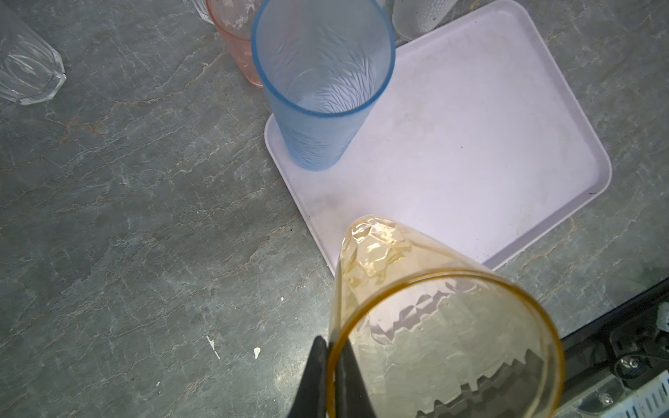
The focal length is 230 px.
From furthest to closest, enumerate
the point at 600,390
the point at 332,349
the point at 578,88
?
the point at 578,88
the point at 600,390
the point at 332,349

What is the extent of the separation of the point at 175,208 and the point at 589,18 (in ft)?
1.984

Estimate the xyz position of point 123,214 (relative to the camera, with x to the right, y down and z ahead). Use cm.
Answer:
(-21.9, 0.2, 24.5)

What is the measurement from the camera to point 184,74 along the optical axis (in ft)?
0.872

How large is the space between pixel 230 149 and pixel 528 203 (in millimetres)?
370

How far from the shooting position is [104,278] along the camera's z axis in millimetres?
237

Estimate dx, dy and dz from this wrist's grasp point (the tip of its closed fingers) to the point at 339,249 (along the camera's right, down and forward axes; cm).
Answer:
(0.8, -1.1, 17.1)

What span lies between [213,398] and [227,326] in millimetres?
66

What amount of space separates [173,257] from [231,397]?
5.83 inches

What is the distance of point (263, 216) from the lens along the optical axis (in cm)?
26.1

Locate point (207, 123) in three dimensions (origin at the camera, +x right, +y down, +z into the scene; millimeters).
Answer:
(-141, -94, 264)

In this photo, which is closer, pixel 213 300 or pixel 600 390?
pixel 213 300

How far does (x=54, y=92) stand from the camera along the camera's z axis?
247mm

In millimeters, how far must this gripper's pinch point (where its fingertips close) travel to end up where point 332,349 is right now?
16

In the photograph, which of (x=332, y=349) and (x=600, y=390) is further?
(x=600, y=390)

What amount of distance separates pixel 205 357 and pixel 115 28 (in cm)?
35.1

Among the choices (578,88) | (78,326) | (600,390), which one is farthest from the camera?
(578,88)

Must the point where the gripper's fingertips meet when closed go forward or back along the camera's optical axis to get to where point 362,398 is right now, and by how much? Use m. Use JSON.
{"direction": "back", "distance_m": 0.032}

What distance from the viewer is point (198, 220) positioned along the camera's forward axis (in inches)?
9.95

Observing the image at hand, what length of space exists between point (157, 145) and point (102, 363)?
8.32 inches

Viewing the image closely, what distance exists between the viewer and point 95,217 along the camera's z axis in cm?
24.2

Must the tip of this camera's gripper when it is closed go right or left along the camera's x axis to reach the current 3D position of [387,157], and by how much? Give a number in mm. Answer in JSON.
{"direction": "right", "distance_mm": 67}

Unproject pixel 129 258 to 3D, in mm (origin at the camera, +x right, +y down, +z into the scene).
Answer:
(-210, 45, 242)

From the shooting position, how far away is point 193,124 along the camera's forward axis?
0.262 m

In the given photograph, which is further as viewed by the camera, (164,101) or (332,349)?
(164,101)

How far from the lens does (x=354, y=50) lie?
0.170 metres

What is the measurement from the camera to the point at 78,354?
8.99 inches
